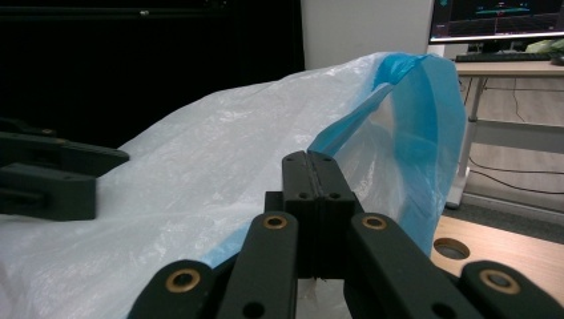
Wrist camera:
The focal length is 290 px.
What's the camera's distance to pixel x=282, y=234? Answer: Close to 0.07 metres.
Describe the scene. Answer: A black gripper is in front of a large white and blue plastic bag on a wooden table. Another dark gripper-like part reaches in from the left. Behind are a black panel, a pale wall and a desk with a monitor.
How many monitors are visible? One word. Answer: One
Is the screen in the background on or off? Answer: On.
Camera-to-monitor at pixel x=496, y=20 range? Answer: About 1.42 metres from the camera.
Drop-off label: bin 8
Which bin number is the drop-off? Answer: The drop-off is bin 8.
